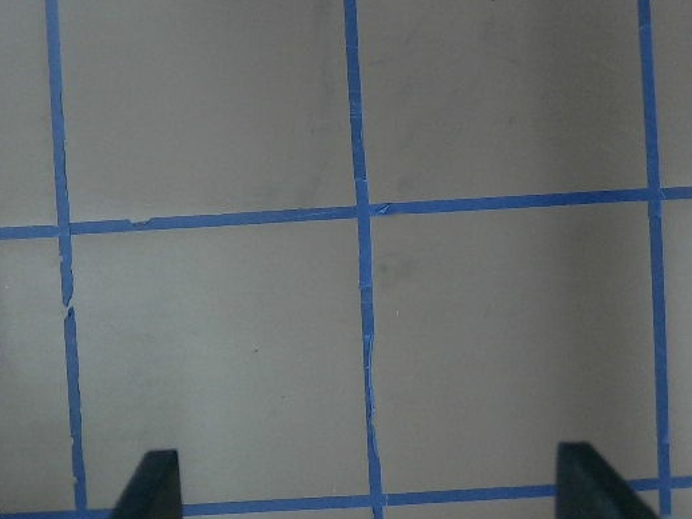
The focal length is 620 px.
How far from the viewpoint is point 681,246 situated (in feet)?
1.69

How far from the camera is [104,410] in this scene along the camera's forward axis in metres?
0.50

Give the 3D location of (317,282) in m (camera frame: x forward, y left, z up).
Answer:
(0.504, 0.023, -0.018)

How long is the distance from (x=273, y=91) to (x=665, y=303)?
1.187ft

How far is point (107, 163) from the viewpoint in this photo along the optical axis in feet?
1.61

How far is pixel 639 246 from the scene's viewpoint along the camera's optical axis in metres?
0.51

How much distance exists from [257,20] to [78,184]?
0.20 m

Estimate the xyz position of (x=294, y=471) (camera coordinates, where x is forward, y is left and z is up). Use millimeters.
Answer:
(514, 42, -175)

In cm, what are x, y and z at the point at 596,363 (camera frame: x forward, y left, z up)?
(51.8, -20.4, -8.5)

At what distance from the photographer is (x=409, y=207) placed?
0.50m

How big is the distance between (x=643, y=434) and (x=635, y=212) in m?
0.18

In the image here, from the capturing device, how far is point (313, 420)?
0.51 meters

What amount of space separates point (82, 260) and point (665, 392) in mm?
488

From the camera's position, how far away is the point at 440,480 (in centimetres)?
52.0

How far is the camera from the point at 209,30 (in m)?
0.49

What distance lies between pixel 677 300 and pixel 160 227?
0.42 metres

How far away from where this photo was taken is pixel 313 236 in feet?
1.65

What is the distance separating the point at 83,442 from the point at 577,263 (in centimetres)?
42.9
